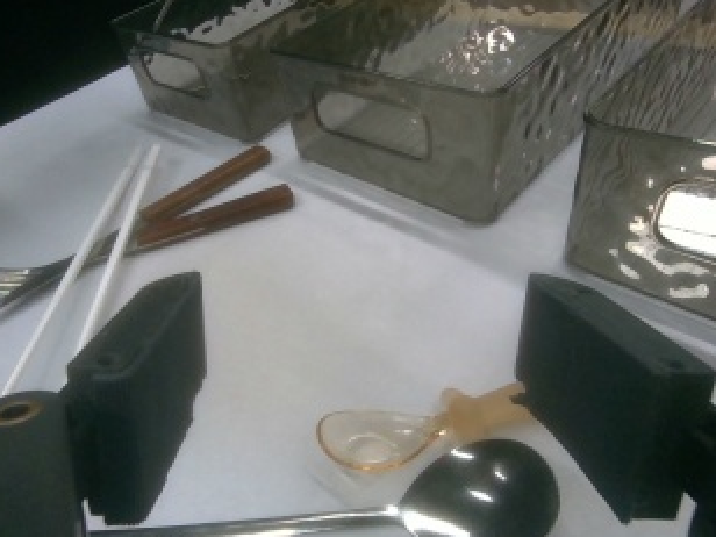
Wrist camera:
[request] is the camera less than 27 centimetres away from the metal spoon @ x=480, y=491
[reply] yes
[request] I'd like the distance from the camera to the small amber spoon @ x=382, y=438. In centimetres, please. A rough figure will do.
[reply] 20
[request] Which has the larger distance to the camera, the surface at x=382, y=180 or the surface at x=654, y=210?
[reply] surface at x=382, y=180
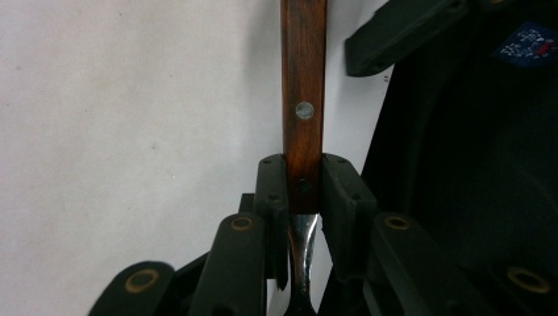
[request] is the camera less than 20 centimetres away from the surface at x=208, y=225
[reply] yes
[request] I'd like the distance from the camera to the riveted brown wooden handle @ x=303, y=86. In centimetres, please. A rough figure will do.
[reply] 8
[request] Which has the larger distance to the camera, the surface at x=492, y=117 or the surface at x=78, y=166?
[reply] surface at x=492, y=117
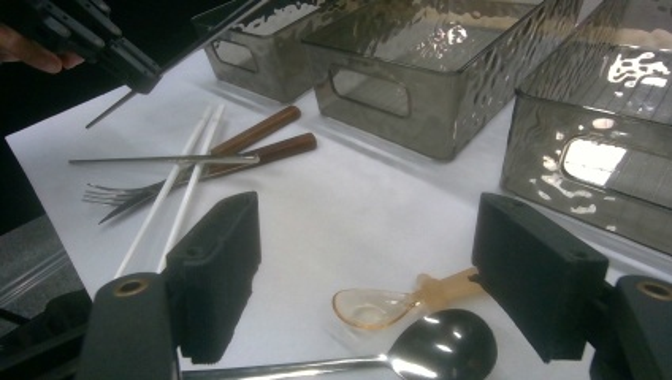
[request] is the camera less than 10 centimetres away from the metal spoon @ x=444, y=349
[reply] no
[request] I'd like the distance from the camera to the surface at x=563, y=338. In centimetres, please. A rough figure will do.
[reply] 7
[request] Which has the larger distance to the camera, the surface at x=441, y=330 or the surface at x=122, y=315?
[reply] surface at x=441, y=330
